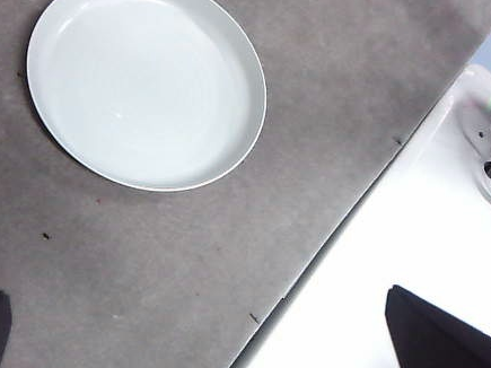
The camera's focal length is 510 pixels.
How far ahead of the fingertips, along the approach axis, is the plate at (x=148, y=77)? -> approx. 30.7 cm
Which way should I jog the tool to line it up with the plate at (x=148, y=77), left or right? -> left
